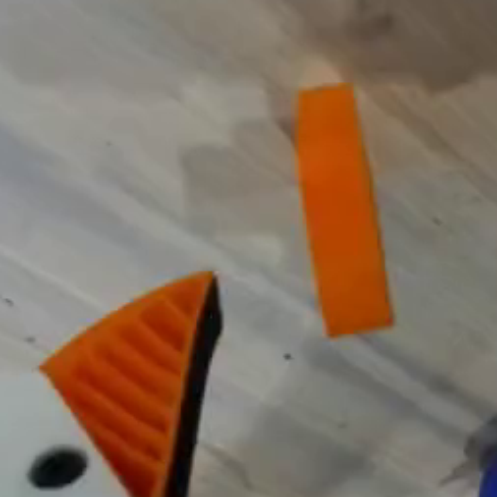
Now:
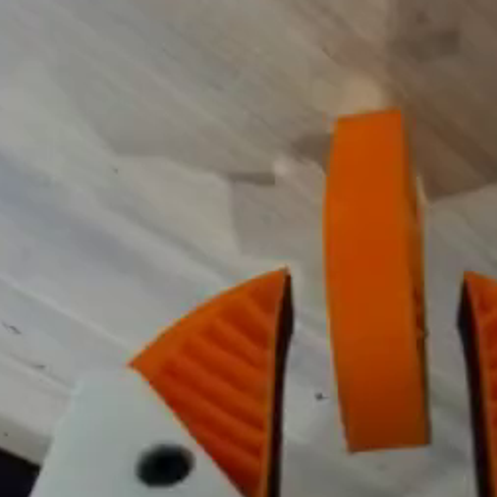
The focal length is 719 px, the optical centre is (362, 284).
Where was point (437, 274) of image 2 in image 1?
[388, 229]
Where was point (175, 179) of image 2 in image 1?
[161, 151]
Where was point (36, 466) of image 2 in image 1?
hidden
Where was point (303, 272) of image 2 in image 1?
[275, 235]
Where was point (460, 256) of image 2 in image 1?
[406, 212]
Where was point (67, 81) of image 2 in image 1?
[70, 64]
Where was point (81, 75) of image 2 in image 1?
[82, 59]
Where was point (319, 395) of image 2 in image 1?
[287, 355]
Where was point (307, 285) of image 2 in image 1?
[274, 246]
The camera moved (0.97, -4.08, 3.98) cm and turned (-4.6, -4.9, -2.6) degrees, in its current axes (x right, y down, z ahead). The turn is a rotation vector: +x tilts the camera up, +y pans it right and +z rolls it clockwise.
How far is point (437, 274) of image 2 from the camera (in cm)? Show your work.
Same point in image 1: (388, 229)
Lens distortion: small
Corrected for the turn = (388, 229) rotated by (4.6, 4.9, 2.6) degrees = (454, 173)
Shift in y = 173 - 274 = -101 px
Pixels from centre = 173 - 284 = -111 px
Depth = (focal length * move down - pixels from centre * move ahead) / shift = (719 * (-4.08) - (-111) * 3.98) / (-101) = (-2933.52 - (-441.78)) / (-101) = -2491.74 / (-101) = 24.7 cm
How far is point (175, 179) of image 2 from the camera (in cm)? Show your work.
Same point in image 1: (161, 151)
Lens distortion: small
Corrected for the turn = (161, 151) rotated by (4.6, 4.9, 2.6) degrees = (230, 86)
Shift in y = 86 - 179 = -93 px
Pixels from centre = 86 - 284 = -198 px
Depth = (focal length * move down - pixels from centre * move ahead) / shift = (719 * (-4.08) - (-198) * 3.98) / (-93) = (-2933.52 - (-788.04)) / (-93) = -2145.48 / (-93) = 23.1 cm
